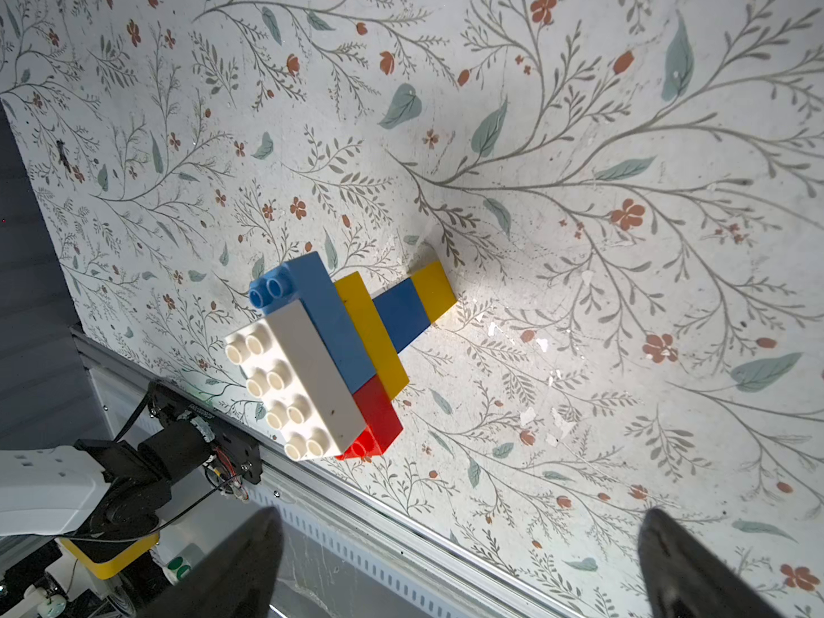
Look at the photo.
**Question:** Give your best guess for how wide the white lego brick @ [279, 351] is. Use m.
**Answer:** about 0.035 m

